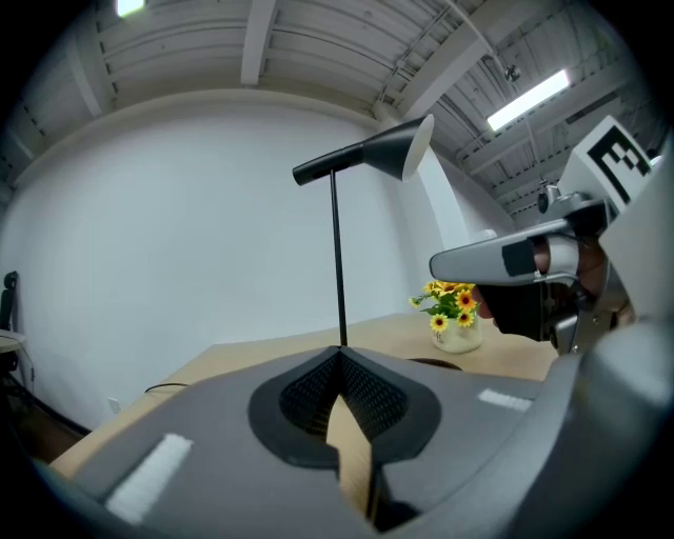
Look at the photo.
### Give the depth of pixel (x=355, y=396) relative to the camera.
about 7.8 cm

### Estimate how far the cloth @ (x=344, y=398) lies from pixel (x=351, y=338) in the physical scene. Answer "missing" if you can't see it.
missing

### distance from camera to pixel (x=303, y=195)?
about 88.7 cm

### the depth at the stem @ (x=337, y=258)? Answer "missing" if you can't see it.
about 27.3 cm

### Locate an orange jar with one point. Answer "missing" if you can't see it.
missing

